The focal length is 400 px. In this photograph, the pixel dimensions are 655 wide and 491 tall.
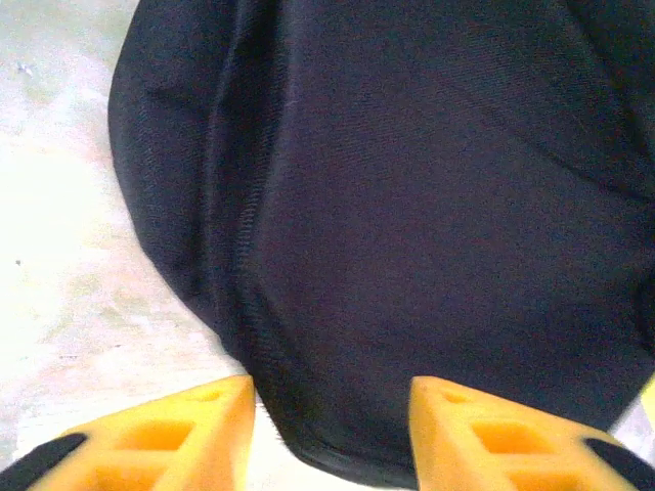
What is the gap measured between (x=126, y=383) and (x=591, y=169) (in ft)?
0.768

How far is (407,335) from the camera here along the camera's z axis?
167 millimetres

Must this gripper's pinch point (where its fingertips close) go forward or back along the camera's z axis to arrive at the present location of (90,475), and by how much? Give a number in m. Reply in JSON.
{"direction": "back", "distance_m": 0.038}

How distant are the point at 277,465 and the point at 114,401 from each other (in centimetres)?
9.0

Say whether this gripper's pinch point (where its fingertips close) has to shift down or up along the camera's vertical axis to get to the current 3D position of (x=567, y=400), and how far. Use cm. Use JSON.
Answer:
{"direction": "down", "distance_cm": 4.6}

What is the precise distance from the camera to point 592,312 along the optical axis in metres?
0.211

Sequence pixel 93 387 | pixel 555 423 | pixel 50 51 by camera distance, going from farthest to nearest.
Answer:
pixel 93 387 > pixel 50 51 > pixel 555 423

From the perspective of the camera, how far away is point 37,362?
0.489ft

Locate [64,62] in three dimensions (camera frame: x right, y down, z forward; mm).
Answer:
(-92, -64, 139)

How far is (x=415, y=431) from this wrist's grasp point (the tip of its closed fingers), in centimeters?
2.3

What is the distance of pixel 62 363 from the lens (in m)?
0.153

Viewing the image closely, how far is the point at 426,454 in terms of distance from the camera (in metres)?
0.080

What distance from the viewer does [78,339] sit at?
0.154 m

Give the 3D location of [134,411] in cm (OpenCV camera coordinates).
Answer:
(-3.5, 3.0, 7.2)

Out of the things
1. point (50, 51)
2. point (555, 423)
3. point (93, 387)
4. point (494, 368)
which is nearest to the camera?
point (555, 423)

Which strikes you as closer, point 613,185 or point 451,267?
point 451,267

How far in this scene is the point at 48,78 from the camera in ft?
0.452

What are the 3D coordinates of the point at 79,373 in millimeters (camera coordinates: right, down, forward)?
(-97, 51, 156)

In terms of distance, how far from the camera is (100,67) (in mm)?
144

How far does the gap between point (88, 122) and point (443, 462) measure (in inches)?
6.11

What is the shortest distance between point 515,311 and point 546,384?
0.039m

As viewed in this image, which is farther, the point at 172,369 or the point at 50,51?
the point at 172,369

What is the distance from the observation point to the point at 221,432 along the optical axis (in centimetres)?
6.8

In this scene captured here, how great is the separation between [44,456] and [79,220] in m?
0.110

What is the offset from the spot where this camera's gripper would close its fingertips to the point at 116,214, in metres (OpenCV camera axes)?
(-0.083, -0.042, 0.059)

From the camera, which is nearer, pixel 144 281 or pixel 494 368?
pixel 144 281
